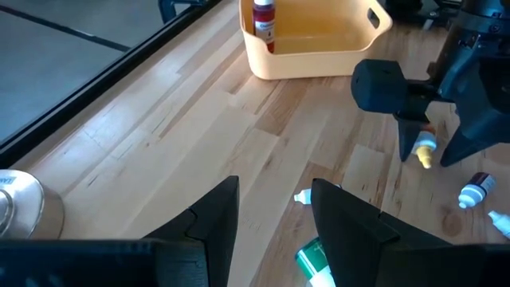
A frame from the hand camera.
Horizontal centring check: should the yellow cap @ (424,151) move left or right, with the camera held still?
Answer: left
Which is it in the photo: is the yellow cap @ (424,151) to the left or to the right of the white label @ (264,27)?
Answer: right
How does the yellow cap @ (424,151) compare with the orange bin @ (328,30) in distance from the camera? Answer closer or farther.
Answer: closer
Toward the orange bin @ (328,30): must the yellow cap @ (424,151) shift left or right in the frame?
Answer: left
In this photo, would you say the white label @ (264,27) is down or up from the yellow cap @ (424,151)?
Answer: up
For the orange bin @ (328,30) to reach the yellow cap @ (424,151), which vertical direction in the image does it need to move?
Answer: down
